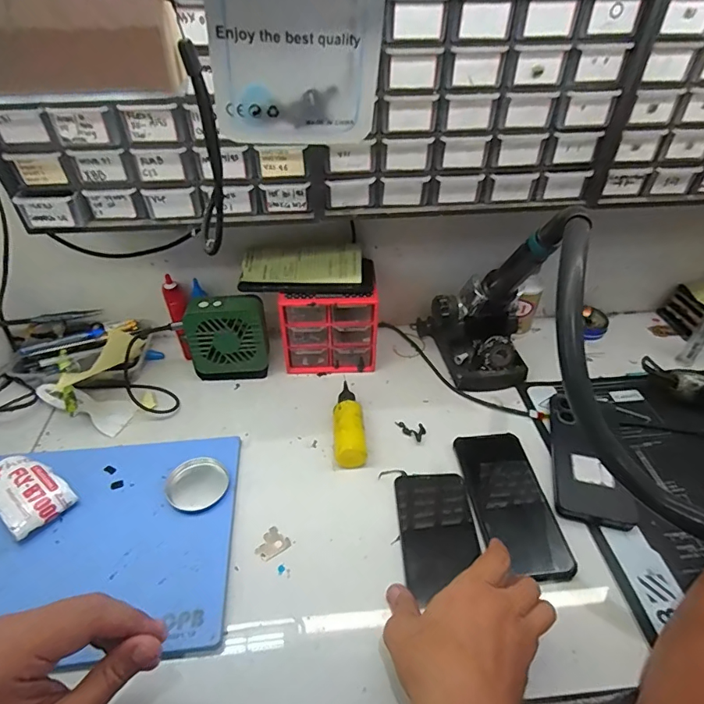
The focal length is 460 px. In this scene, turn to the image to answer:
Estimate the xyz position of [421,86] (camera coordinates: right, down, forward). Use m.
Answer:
(0.063, -0.238, 0.412)

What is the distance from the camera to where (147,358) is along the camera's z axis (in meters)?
0.649

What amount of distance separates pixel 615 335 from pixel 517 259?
0.312 m

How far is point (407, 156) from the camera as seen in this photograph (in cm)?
45.0

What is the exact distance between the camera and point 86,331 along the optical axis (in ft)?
2.114

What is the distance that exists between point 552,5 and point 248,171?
0.296 m

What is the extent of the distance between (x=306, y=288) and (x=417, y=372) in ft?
0.647

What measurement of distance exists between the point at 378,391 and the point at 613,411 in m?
0.297

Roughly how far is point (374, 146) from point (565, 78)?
0.595 feet

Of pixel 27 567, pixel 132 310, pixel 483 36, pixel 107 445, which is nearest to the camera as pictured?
pixel 483 36

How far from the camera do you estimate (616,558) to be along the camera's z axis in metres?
0.445

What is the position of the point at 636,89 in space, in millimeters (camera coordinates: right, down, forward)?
(261, -241, 423)

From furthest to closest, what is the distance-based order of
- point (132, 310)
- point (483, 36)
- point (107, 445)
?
point (132, 310) > point (107, 445) > point (483, 36)

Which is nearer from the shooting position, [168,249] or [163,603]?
[163,603]

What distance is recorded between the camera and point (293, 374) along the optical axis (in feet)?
2.089

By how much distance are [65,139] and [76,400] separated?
300mm

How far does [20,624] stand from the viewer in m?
0.276

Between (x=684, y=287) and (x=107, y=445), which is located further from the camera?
(x=684, y=287)

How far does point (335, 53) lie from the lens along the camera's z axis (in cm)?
22.2

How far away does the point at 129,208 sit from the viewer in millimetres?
452

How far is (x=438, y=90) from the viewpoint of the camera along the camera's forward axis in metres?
0.415

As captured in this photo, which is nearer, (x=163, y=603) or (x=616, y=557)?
(x=163, y=603)

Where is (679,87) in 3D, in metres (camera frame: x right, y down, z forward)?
(0.307, -0.249, 0.432)
